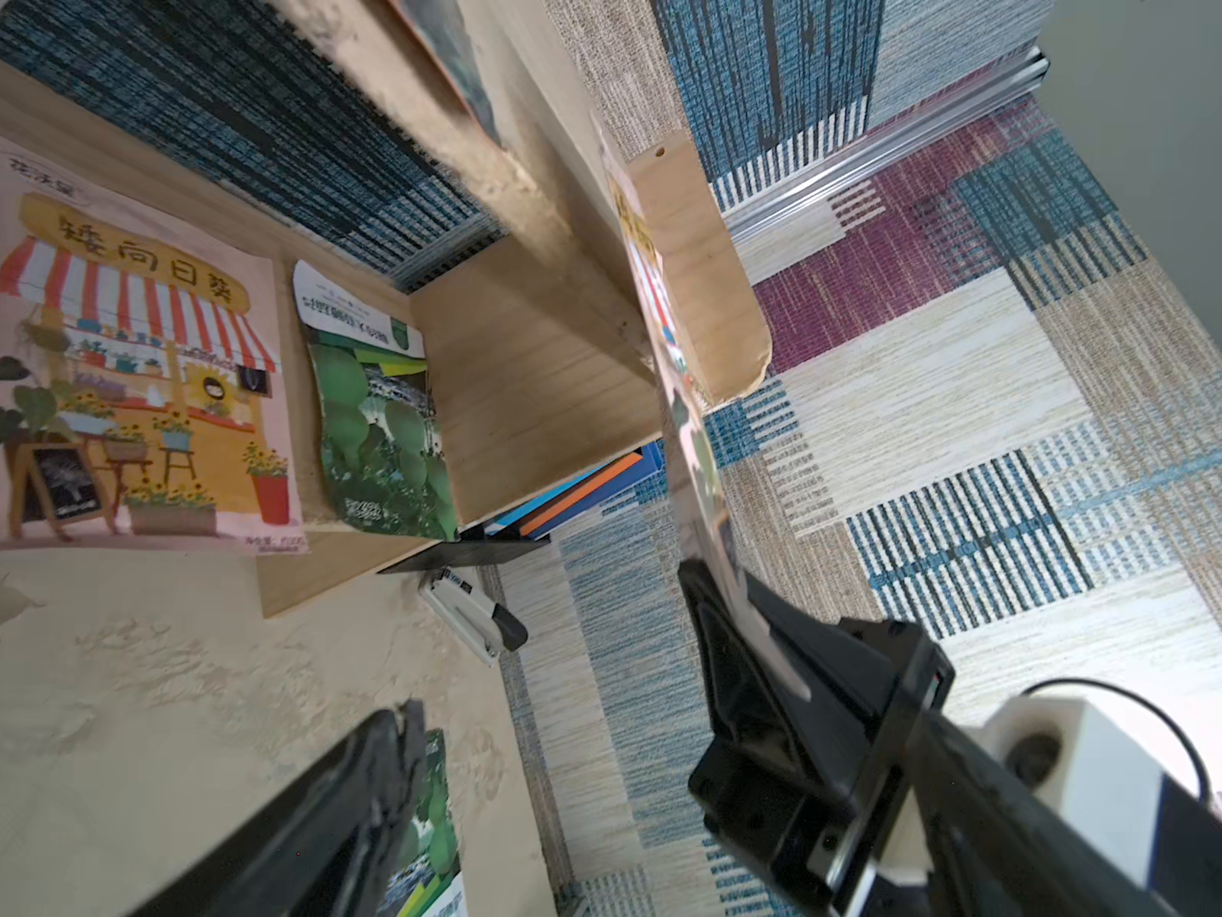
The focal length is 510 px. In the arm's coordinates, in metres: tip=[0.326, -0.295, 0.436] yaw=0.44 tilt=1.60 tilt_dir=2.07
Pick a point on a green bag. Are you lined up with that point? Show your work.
Green bag: at (380, 429)
Where the gripper would land, going straight down: left of the image
Offset right in the image: about -0.054 m (as if seen from straight overhead; perspective puts the point's pixel right of the landing spot)
Offset up in the image: about 0.254 m
Image right, in the arm's axes = (cos(yaw), sin(yaw)) = (cos(0.44), sin(0.44)) = (0.905, 0.426)
Image up, in the arm's axes = (-sin(yaw), cos(yaw)) = (-0.426, 0.905)
Move = offset right * image right + offset up * image up = -0.054 * (0.905, 0.426) + 0.254 * (-0.426, 0.905) = (-0.157, 0.207) m
New position = tip + move = (0.326, -0.295) + (-0.157, 0.207) = (0.169, -0.088) m
Distance to move = sqrt((-0.157)^2 + 0.207^2) = 0.260 m
Lined up (within 0.02 m)? 0.260 >= 0.02, so no
